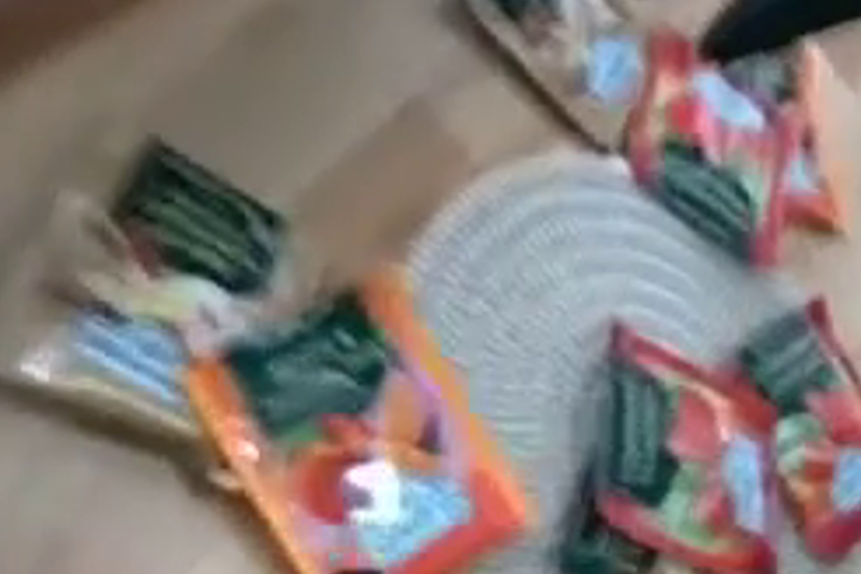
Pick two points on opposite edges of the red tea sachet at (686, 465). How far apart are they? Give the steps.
True size ~ 6.2 cm
Edge pixels: (686, 362), (686, 561)
Size in the image = 561 - 362 = 199 px
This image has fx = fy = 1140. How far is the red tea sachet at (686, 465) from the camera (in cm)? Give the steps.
Depth = focal length * true size / size in the image = 1140 * 6.2 / 199 = 35.5 cm
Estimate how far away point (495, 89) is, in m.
0.353
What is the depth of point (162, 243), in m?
0.269
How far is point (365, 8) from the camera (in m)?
0.331
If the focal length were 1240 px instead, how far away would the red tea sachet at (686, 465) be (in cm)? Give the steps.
Depth = focal length * true size / size in the image = 1240 * 6.2 / 199 = 38.6 cm
